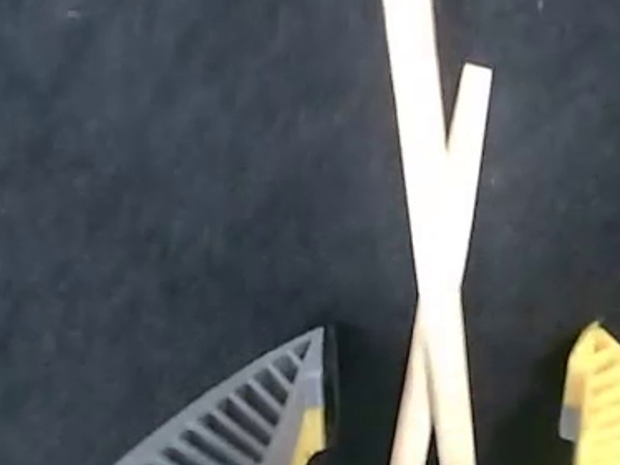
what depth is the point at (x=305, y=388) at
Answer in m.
0.108 meters

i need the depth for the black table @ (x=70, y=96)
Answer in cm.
10.5 centimeters

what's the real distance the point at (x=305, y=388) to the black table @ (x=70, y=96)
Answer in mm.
51 millimeters

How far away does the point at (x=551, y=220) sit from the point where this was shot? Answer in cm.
10.8 centimeters

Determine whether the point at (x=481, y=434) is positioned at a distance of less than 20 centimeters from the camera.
yes

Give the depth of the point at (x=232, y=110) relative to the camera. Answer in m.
0.104 meters

